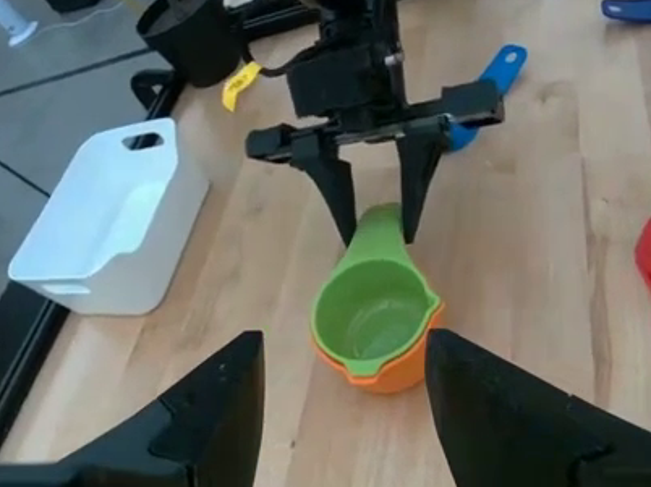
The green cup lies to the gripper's right.
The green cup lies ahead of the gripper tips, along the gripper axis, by 24.1 cm.
